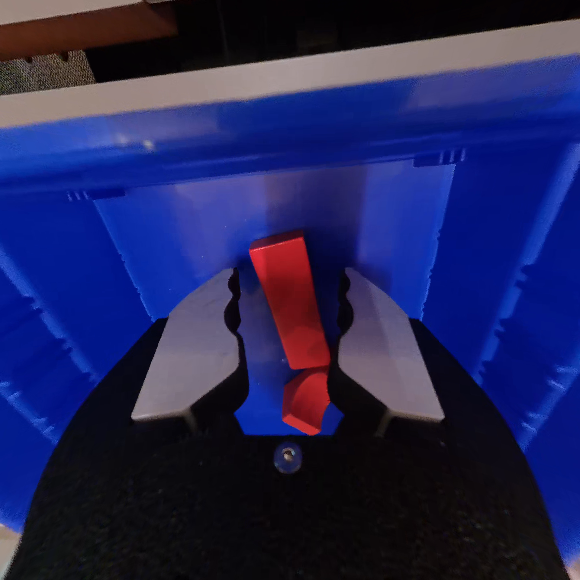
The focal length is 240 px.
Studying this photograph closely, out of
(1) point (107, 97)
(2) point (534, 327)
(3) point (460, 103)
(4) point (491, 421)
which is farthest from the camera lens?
(1) point (107, 97)

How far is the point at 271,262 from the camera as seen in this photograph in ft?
0.418

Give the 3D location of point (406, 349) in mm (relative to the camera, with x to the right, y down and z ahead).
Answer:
(37, 19, 78)

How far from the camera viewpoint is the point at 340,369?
7.1 cm

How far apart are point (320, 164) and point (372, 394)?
91 mm

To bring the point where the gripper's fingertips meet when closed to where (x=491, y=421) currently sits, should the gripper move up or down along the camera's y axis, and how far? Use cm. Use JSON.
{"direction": "down", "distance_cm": 4.2}

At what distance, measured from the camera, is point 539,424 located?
86 millimetres

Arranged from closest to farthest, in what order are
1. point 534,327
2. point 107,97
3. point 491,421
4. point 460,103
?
1. point 460,103
2. point 491,421
3. point 534,327
4. point 107,97

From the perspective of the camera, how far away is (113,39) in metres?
0.111

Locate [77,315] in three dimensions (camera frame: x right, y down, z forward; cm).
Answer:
(-10.6, 1.3, 12.2)

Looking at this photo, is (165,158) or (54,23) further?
(54,23)

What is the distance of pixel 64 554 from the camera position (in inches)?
1.50

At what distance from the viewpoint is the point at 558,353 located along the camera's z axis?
77 millimetres

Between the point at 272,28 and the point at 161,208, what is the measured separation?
0.307 ft

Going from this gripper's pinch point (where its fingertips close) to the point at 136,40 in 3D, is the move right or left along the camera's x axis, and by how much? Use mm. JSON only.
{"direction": "left", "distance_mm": 69}

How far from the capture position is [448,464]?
2.01 inches

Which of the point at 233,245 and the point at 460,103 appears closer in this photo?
the point at 460,103

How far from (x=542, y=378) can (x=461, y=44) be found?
0.128 m

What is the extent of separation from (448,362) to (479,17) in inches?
5.19

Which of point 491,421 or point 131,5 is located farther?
point 131,5

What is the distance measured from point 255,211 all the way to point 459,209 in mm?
99

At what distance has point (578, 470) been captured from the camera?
76 mm

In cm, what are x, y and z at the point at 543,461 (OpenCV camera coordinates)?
(9.1, 6.1, 8.7)

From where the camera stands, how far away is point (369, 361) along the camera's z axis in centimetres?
7.4

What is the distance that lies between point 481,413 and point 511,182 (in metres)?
0.079

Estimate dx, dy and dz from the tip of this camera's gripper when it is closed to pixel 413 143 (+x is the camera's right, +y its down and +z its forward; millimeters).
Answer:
(26, -19, -93)

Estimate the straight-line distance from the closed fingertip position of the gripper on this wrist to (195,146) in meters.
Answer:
0.104
